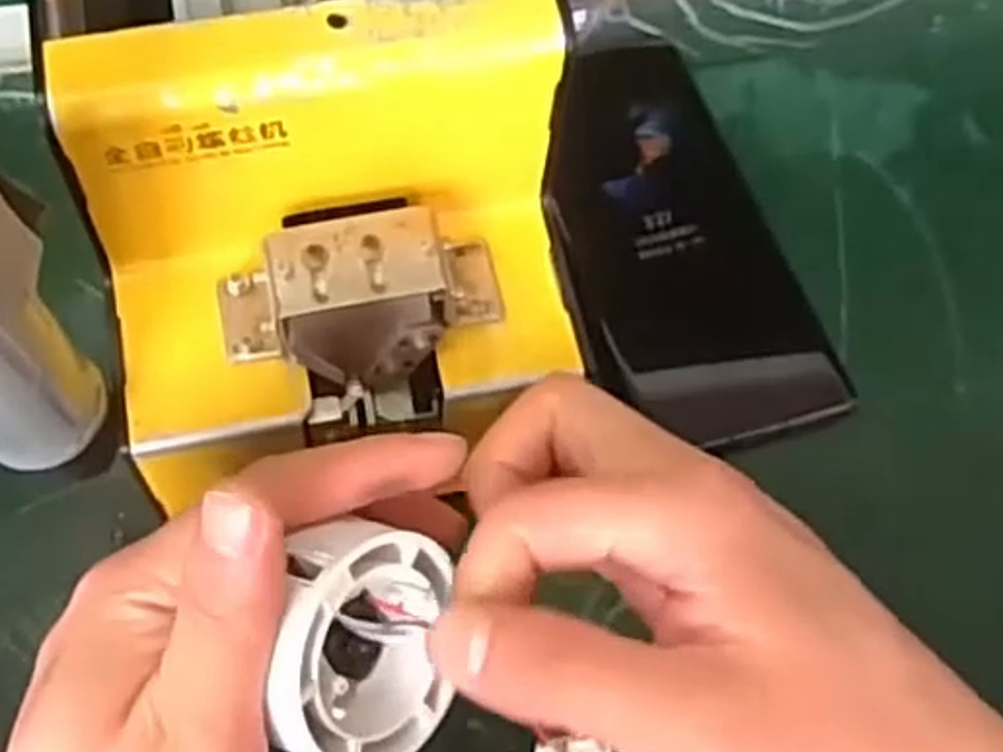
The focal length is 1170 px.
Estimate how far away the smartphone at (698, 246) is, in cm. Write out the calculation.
Edges: (573, 52), (773, 434)
Actual size across the view ≈ 15.4 cm
Apparent size = √((773 - 573)² + (434 - 52)²) = 431 px
Distance = focal length · actual size / apparent size = 1170 · 15.4 / 431 = 41.8 cm
